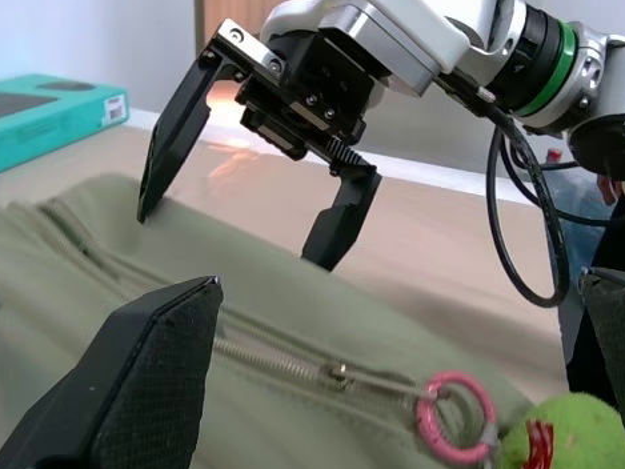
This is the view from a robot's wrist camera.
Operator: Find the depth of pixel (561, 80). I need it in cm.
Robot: 28.2 cm
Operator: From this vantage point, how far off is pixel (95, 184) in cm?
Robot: 21.3 cm
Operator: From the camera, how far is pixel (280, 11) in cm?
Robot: 24.3 cm
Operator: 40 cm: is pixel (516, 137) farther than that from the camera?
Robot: no
